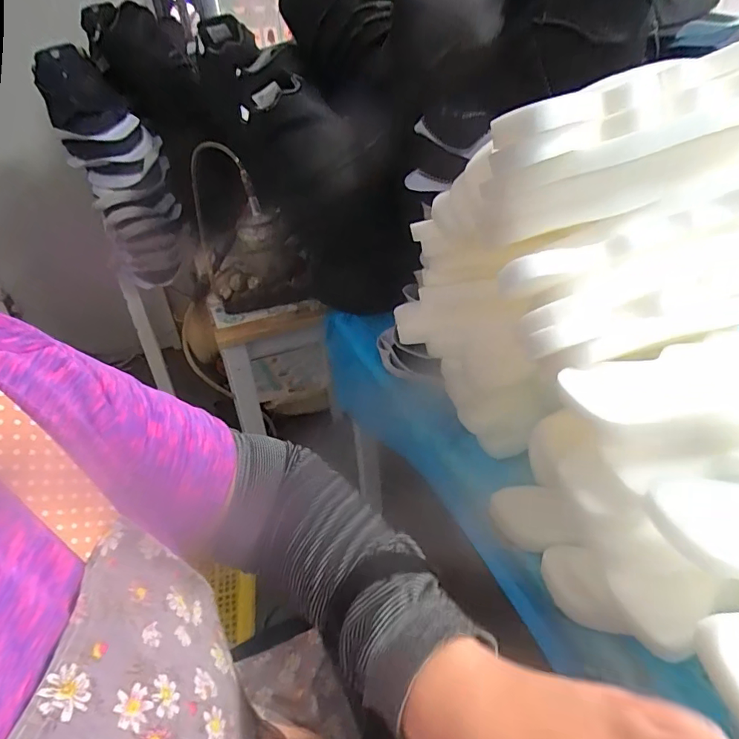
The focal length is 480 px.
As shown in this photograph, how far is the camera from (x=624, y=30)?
1.787 feet

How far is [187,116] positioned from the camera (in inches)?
37.14

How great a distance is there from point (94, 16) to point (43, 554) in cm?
136.0

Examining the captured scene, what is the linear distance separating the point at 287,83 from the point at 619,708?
2.496 ft

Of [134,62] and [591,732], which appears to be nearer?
[591,732]

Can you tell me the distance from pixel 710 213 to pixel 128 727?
20.44 inches

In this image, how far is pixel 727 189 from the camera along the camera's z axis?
39.2 centimetres

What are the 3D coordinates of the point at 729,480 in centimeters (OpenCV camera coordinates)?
(26.6, 8.2, 35.8)

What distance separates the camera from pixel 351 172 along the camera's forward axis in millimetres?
728

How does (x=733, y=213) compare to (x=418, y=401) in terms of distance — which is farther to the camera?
(x=418, y=401)

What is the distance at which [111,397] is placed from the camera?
0.291m

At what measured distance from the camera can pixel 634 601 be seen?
345 millimetres

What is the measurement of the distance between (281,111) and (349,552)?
0.649 metres

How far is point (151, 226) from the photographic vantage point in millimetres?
1239

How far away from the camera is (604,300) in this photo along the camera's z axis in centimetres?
38.1

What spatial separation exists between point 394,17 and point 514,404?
0.591 m

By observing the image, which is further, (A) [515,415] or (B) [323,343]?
(B) [323,343]

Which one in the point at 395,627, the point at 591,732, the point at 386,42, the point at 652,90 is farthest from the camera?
the point at 386,42

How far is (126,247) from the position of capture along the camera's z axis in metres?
1.262

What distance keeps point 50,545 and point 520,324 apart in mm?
348

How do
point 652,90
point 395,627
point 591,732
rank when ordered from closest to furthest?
1. point 591,732
2. point 395,627
3. point 652,90

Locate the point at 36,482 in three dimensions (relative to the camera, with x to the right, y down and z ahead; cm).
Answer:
(-16.4, 5.6, 23.9)

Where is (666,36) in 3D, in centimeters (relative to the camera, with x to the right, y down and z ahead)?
(38.8, -43.6, 63.3)
